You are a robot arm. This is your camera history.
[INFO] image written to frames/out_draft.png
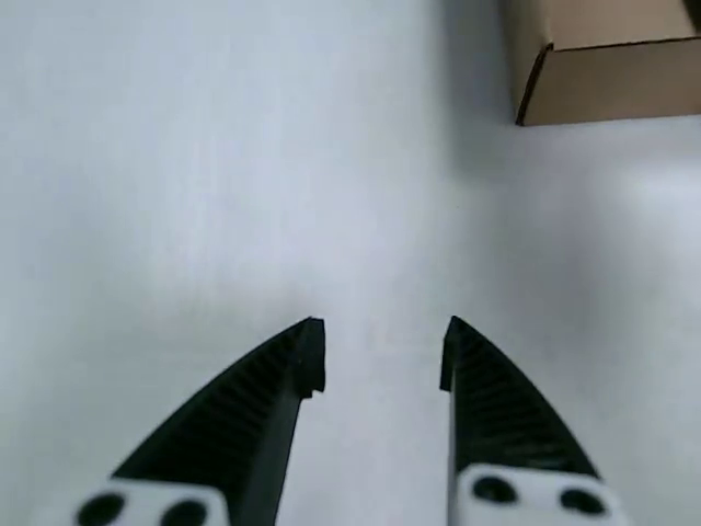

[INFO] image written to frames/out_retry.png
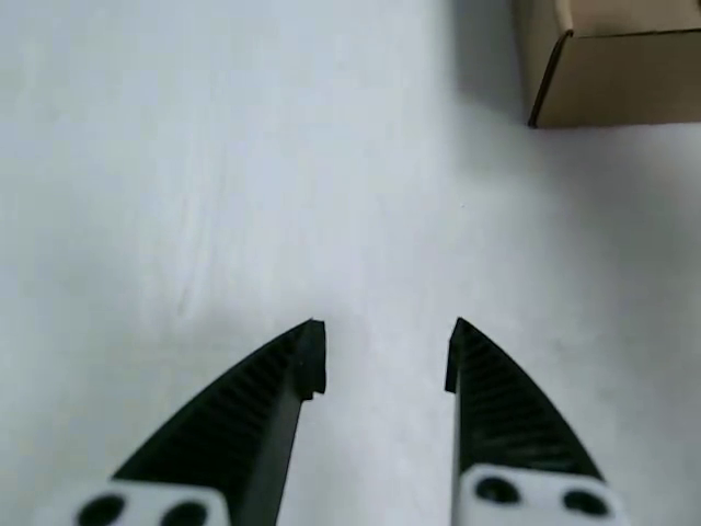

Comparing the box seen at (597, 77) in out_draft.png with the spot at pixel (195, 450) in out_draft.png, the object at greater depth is the box seen at (597, 77) in out_draft.png.
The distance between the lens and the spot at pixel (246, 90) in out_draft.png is 245mm.
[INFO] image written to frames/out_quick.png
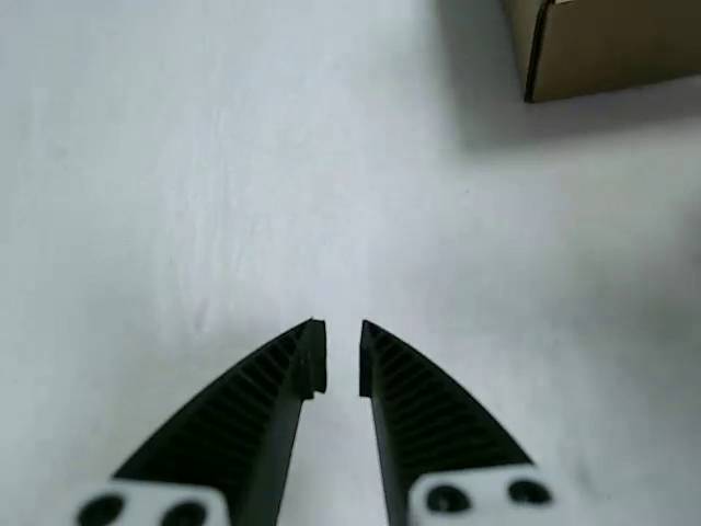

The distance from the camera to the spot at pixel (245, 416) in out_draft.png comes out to 96mm.
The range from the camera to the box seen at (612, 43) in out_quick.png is 173mm.
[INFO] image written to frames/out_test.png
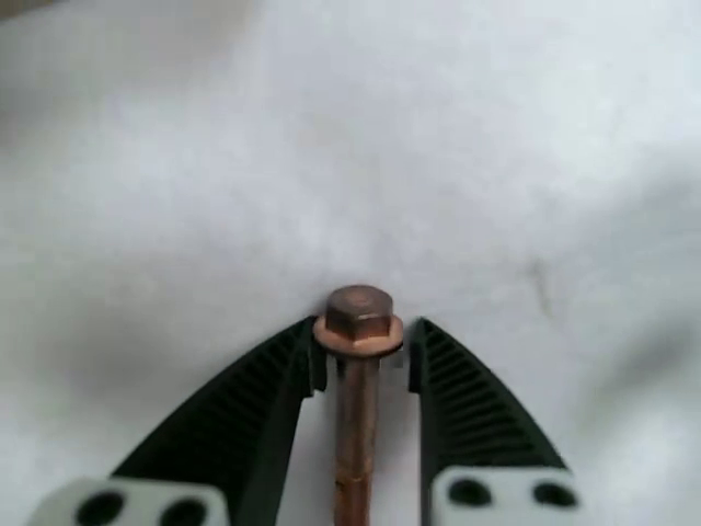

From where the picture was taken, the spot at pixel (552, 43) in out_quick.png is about 171mm away.
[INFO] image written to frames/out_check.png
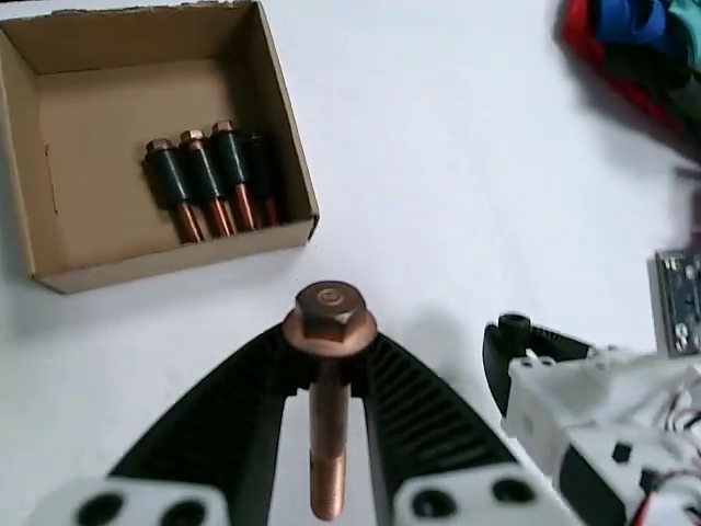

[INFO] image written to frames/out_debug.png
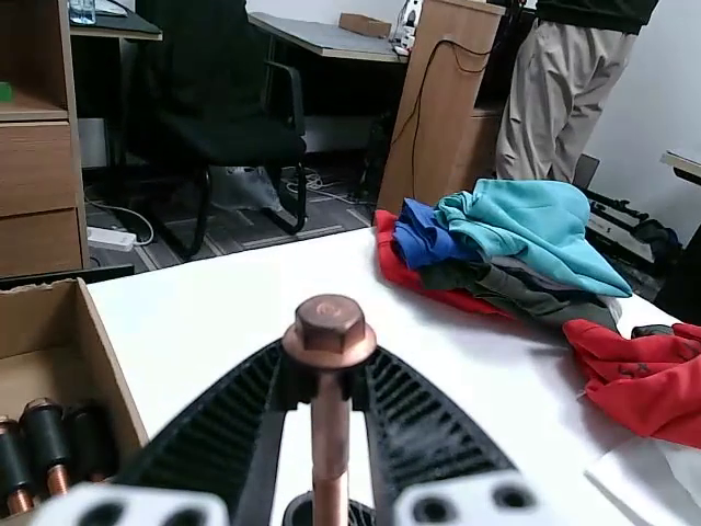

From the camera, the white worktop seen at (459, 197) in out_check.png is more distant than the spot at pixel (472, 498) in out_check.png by 292mm.
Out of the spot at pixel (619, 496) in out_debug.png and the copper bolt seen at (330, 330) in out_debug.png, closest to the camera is the copper bolt seen at (330, 330) in out_debug.png.
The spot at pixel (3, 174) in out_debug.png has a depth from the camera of 1006mm.
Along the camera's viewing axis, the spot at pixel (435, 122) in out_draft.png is 226mm out.
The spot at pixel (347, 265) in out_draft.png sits 209mm from the camera.
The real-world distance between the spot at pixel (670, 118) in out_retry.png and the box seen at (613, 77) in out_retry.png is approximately 41mm.
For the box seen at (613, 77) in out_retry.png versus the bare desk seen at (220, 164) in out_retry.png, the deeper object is the bare desk.
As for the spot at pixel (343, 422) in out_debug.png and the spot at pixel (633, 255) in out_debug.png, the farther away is the spot at pixel (633, 255) in out_debug.png.
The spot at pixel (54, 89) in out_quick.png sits 264mm from the camera.
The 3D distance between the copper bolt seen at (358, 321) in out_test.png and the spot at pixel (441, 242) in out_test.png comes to 32mm.
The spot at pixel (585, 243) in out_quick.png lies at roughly 176mm from the camera.
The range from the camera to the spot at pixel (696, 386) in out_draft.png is 179mm.
